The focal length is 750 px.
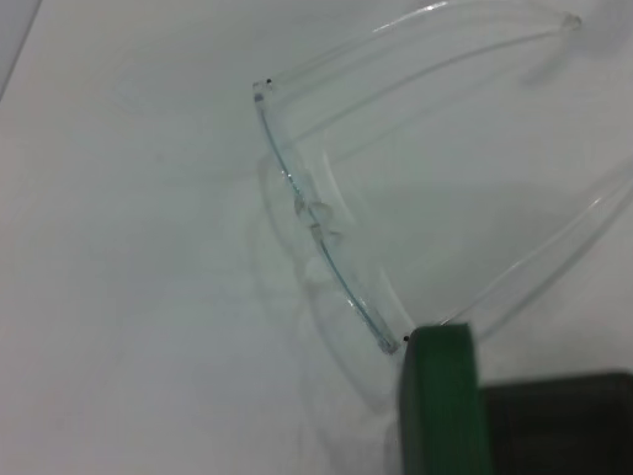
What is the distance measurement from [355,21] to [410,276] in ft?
0.499

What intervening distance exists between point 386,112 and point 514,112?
0.058 metres

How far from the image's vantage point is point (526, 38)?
349mm

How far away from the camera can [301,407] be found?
0.299 metres

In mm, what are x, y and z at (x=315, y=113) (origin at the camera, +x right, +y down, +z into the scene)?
(0, -61, 369)

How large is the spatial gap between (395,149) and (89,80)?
0.200 m

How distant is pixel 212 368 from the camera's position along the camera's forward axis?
0.320m

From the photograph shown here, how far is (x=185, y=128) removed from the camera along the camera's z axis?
0.393m

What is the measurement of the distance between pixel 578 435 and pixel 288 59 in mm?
232

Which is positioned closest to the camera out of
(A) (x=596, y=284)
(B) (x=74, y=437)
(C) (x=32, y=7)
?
(A) (x=596, y=284)

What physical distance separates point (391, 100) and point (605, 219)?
4.48 inches

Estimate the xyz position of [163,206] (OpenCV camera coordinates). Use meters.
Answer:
(-0.077, -0.016, 0.372)

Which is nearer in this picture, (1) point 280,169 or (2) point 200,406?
(2) point 200,406

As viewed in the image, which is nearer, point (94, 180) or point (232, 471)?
point (232, 471)

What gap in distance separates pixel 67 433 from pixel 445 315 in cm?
17.2

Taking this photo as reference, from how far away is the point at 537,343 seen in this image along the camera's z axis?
0.281 m

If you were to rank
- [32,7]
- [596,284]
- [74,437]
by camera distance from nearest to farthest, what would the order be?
[596,284] → [74,437] → [32,7]

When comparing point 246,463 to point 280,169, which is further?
point 280,169

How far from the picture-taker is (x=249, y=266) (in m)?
0.339

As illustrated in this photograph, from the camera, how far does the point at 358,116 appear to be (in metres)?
0.359

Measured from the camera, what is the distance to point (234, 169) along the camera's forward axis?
14.52 inches

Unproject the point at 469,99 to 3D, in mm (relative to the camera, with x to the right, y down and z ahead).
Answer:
(69, -63, 343)

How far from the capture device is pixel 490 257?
0.994ft
